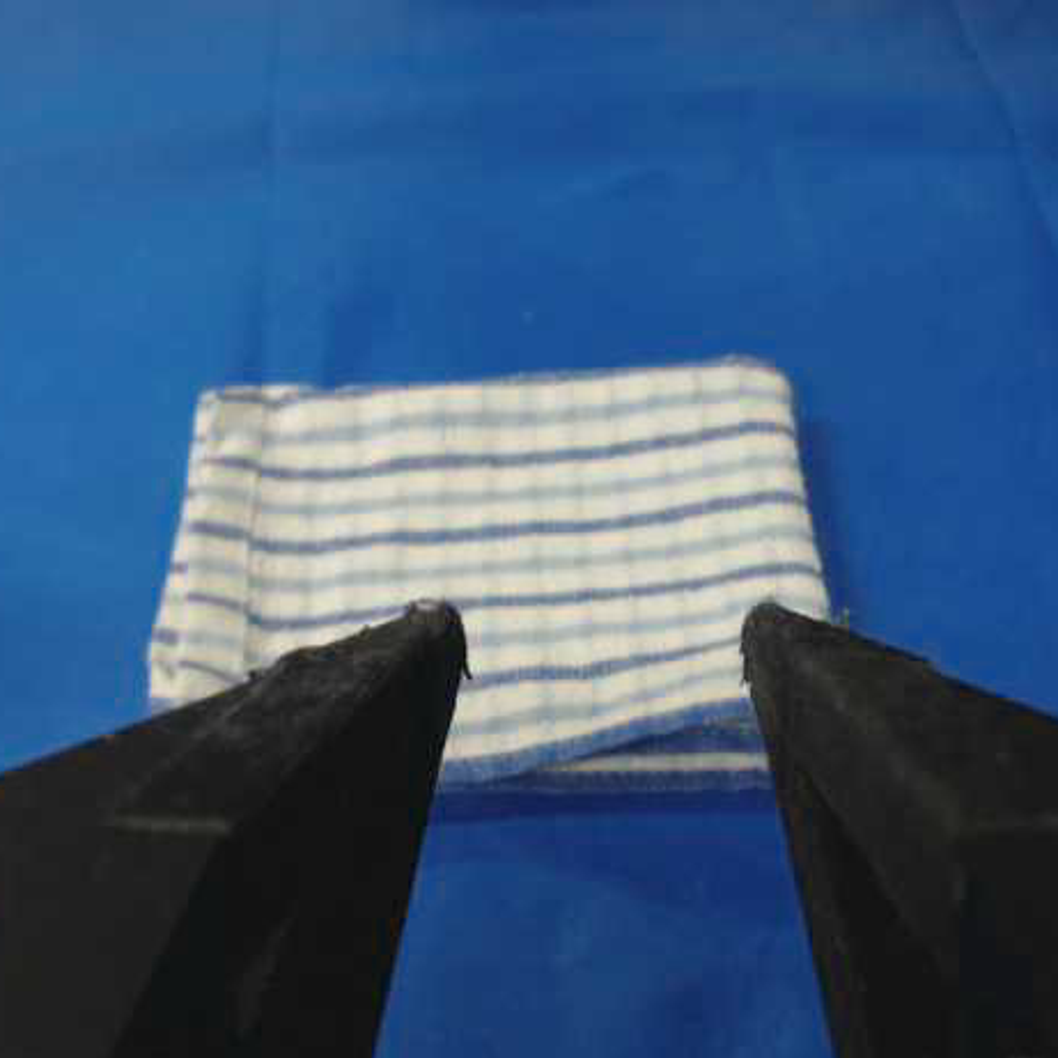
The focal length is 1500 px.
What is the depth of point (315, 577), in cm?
42.4
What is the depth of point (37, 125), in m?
0.57
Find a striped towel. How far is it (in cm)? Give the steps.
Position in the image: (600, 517)
Endpoints: (163, 591), (821, 569)
Size in pixels = sqrt((821 - 163)^2 + (591 - 569)^2) = 658 px
True size: about 18.1 cm
Depth = focal length * true size / size in pixels = 1500 * 18.1 / 658 = 41.3 cm
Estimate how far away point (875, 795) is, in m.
0.11
